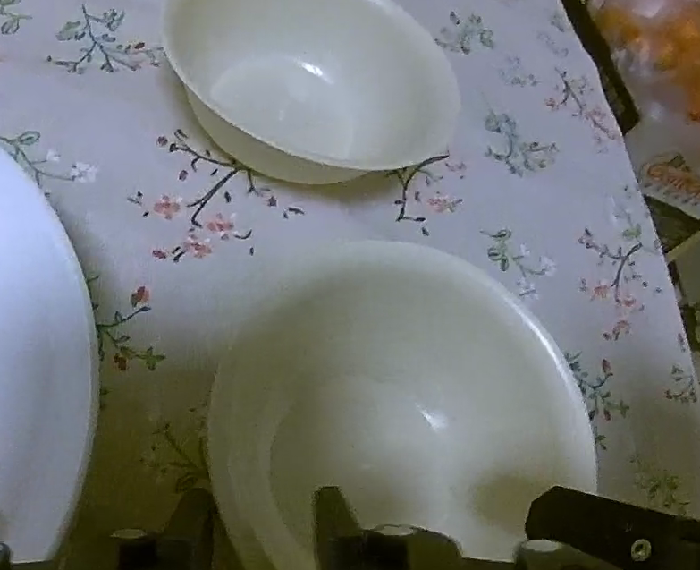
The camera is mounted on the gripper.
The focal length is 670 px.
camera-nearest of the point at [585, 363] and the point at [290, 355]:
the point at [290, 355]
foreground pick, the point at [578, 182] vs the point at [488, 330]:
the point at [488, 330]
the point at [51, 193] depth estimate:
20.9cm
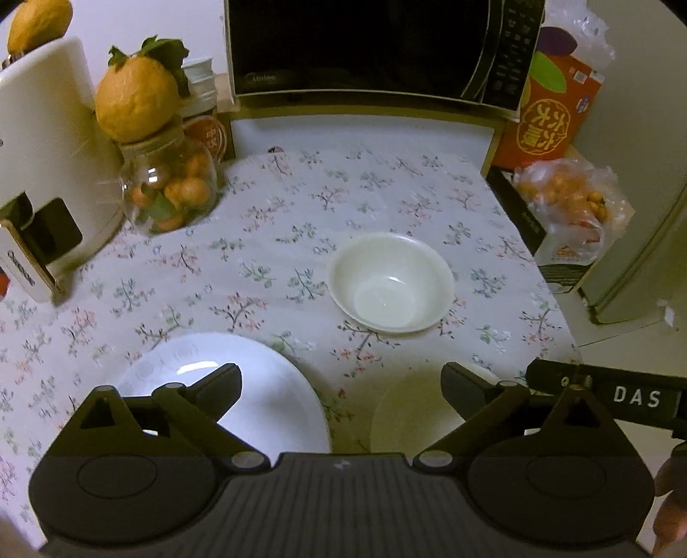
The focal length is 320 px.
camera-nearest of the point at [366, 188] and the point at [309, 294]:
the point at [309, 294]
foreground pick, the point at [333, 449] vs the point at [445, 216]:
the point at [333, 449]
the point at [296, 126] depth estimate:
46.9cm
